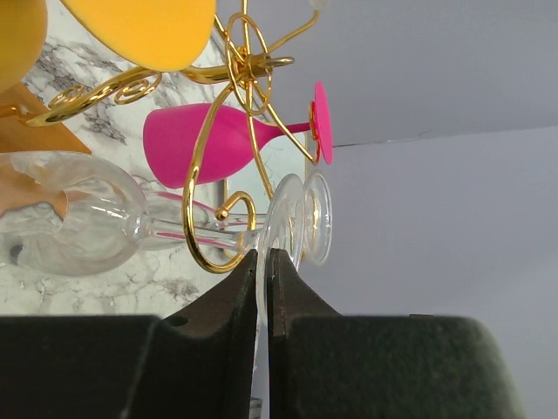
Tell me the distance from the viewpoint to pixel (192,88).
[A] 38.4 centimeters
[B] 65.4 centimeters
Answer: [B]
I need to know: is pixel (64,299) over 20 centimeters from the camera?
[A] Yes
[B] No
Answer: [A]
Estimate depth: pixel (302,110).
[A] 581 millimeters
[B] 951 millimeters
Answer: [B]
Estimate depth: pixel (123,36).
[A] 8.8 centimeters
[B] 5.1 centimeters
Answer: [A]
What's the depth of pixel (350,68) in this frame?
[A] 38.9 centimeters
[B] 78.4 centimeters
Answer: [B]
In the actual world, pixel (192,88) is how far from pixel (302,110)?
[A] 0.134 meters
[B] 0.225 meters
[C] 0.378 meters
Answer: [C]
